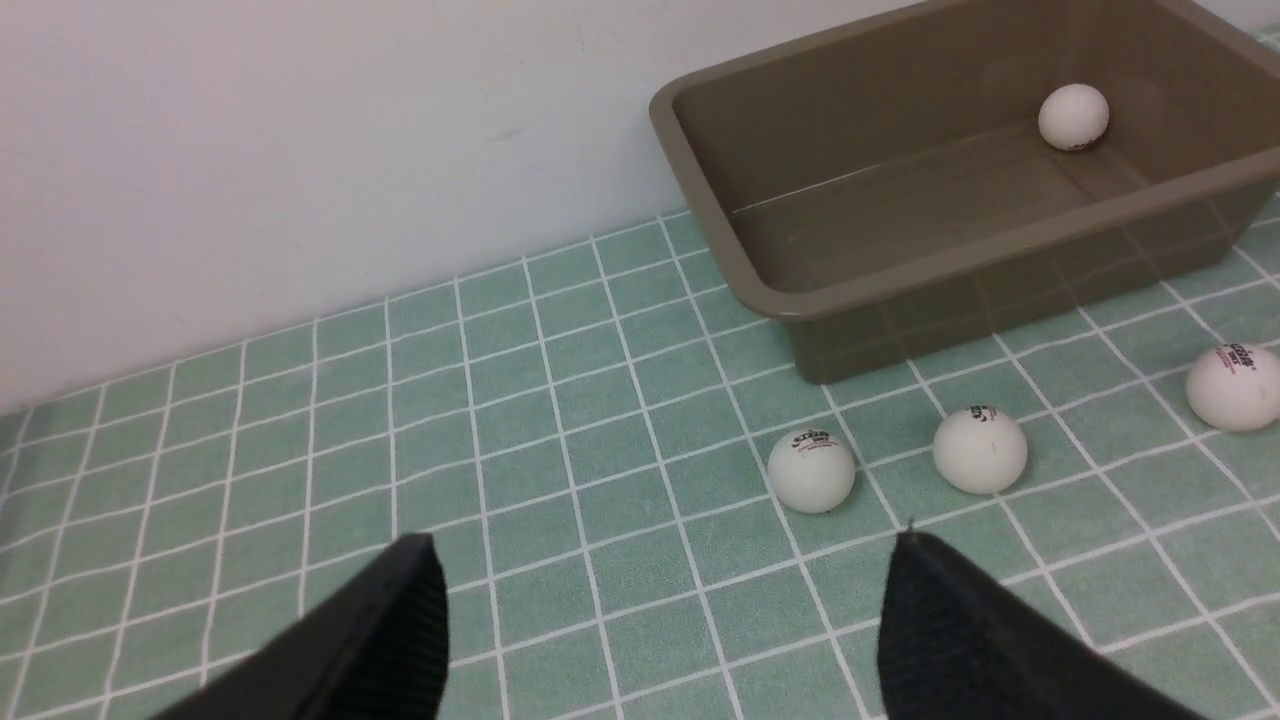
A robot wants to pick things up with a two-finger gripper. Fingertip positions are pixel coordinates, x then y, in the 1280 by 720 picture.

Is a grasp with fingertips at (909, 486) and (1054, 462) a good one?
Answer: Yes

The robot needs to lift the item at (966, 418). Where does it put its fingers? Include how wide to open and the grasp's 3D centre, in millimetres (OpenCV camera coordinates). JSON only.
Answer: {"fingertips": [[903, 489], [1053, 445]], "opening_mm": 72, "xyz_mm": [156, 45, 422]}

